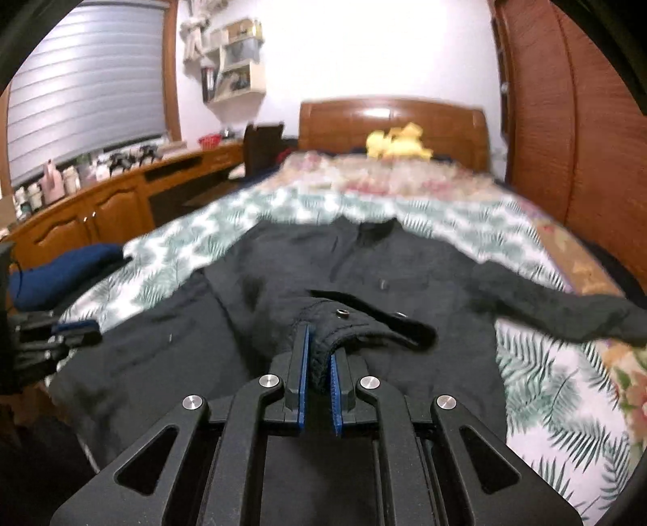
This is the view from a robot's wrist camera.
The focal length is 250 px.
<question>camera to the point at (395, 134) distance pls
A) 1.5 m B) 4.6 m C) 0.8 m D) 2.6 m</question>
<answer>A</answer>
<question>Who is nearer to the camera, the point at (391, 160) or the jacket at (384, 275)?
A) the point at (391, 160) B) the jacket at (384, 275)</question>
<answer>B</answer>
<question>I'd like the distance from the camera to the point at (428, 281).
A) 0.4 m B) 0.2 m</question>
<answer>A</answer>
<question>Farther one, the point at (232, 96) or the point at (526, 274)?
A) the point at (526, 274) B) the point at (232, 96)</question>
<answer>B</answer>
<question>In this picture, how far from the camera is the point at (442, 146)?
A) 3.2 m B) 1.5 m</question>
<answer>B</answer>
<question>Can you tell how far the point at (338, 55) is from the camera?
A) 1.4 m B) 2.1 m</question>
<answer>A</answer>
